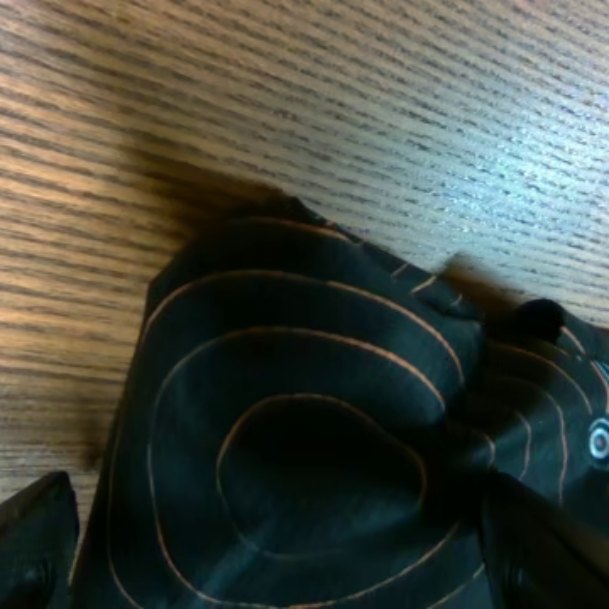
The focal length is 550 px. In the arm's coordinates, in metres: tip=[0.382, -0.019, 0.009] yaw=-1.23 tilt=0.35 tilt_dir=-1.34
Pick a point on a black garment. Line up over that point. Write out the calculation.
Black garment: at (334, 396)
Spot straight below the gripper: (278, 500)
Offset right in the picture ≈ 0.006 m
Offset up in the picture ≈ 0.024 m
Picture right, in the arm's axes = (cos(yaw), sin(yaw)) = (cos(-1.23), sin(-1.23)) = (0.334, -0.942)
Picture up, in the arm's axes = (-sin(yaw), cos(yaw)) = (0.942, 0.334)
Move = offset right * picture right + offset up * picture up = 0.006 * (0.334, -0.942) + 0.024 * (0.942, 0.334) = (0.025, 0.002) m
New position = tip + move = (0.382, -0.019) + (0.025, 0.002) = (0.407, -0.017) m
Length of the move = sqrt(0.025^2 + 0.002^2) = 0.025 m
Lined up to begin with (within 0.02 m)? 0.025 >= 0.02, so no
